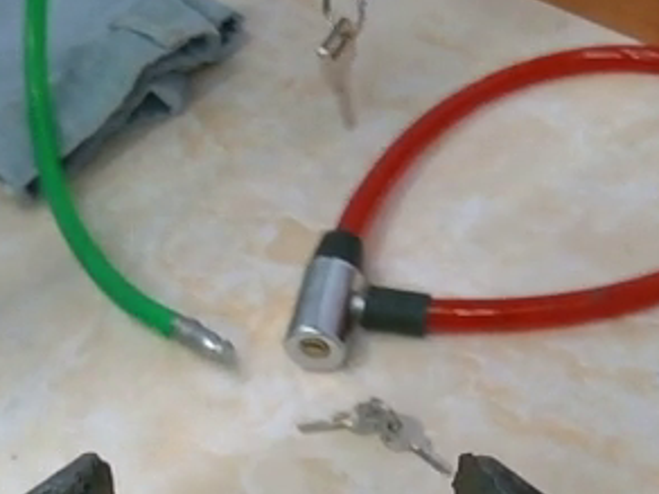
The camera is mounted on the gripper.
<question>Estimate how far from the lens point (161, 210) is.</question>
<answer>44.3 cm</answer>
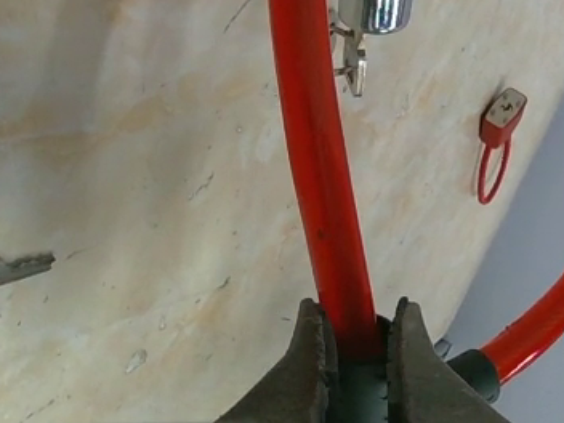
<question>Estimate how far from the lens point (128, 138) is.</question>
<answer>16.5 cm</answer>
